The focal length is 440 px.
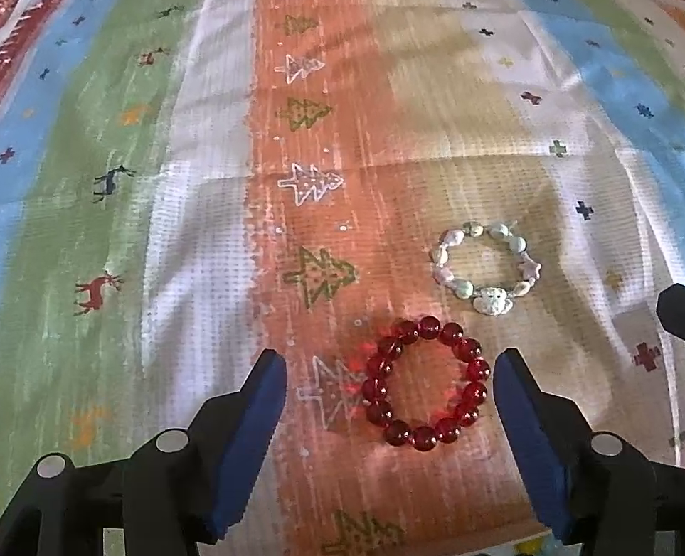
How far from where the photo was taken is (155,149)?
29.3 centimetres

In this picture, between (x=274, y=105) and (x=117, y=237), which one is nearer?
(x=117, y=237)

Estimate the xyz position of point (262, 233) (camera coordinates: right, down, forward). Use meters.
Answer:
(-0.049, -0.027, 0.264)

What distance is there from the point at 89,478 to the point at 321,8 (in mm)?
444

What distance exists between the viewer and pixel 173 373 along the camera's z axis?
219mm

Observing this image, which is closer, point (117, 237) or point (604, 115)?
point (117, 237)

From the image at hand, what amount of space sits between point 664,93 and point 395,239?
381 mm

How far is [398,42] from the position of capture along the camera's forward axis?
36.0 cm

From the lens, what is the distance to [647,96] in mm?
349

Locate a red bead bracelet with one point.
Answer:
(427, 382)

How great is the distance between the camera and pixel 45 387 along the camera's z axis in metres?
0.21

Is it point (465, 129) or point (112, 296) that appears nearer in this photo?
point (112, 296)

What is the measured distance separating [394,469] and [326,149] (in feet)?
0.69

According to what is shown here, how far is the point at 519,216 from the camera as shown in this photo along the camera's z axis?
10.76 inches

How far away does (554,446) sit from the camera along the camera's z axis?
0.07m

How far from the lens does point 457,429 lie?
20.7 centimetres

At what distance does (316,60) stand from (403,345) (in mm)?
257

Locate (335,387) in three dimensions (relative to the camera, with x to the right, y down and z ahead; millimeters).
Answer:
(-4, 57, 222)
